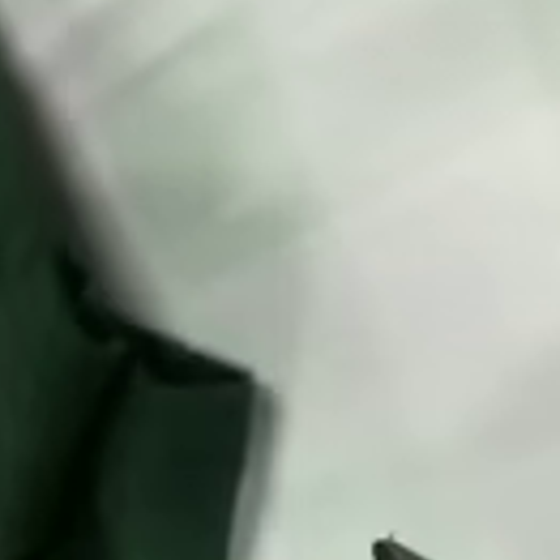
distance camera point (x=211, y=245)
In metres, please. Roughly 0.187 metres.
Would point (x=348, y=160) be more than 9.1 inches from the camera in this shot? No.
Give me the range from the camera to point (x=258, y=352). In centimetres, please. Roughly 18.8 centimetres.
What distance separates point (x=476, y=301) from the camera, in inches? Roughly 6.3 inches.
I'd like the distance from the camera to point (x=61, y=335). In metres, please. Roughly 0.211 metres.
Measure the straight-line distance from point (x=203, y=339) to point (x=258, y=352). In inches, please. Roughly 0.5 inches.
